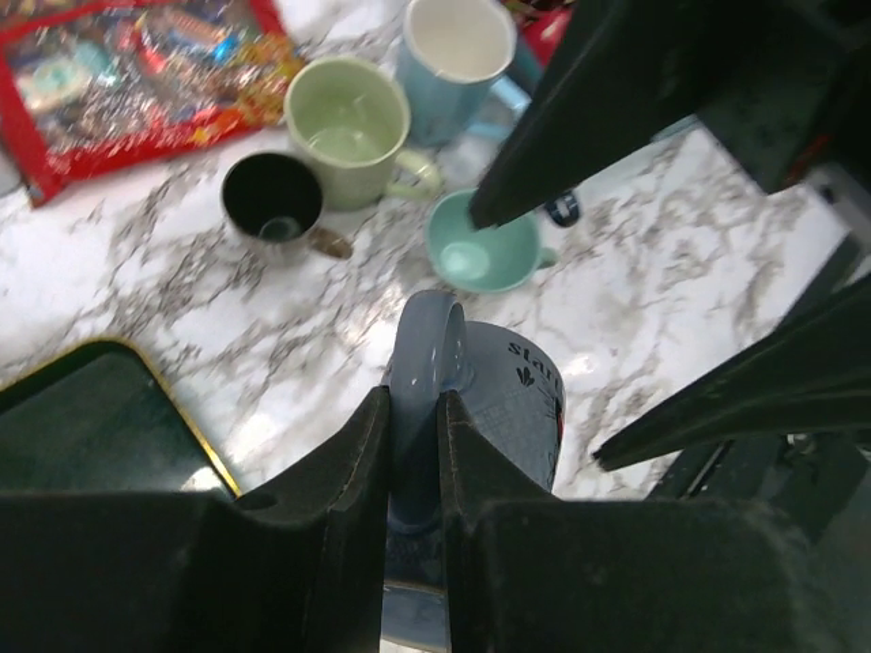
- Could you tell me the width of the mug located at (346, 109)? Measure in m. Reply in plain English.
- For the mug located at (346, 109), the width is 0.084 m.
